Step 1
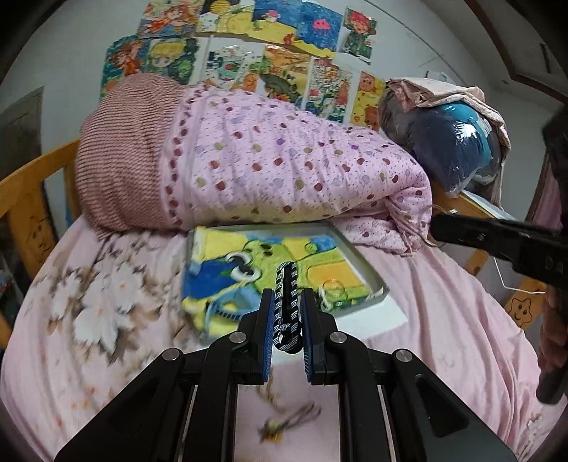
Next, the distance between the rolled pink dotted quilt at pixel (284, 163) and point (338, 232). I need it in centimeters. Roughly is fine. 22 cm
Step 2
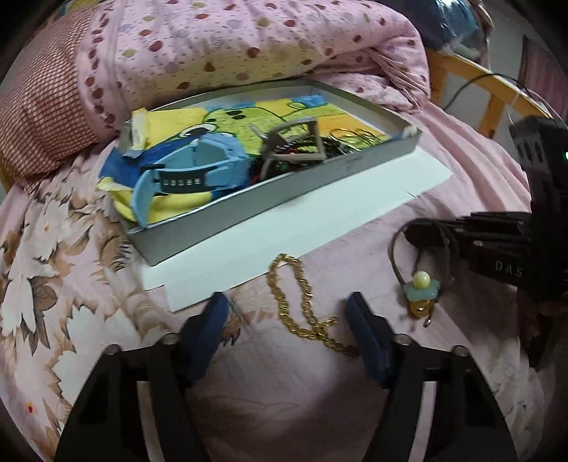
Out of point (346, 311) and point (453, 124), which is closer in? point (346, 311)
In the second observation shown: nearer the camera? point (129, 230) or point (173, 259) point (129, 230)
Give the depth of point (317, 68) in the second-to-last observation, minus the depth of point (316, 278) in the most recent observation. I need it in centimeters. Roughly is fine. 77 cm
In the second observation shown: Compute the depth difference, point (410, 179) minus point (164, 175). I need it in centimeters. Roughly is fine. 8 cm
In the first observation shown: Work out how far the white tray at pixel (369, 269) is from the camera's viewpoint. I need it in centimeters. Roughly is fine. 44 cm
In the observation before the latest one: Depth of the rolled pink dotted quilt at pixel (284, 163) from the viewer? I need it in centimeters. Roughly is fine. 41 cm
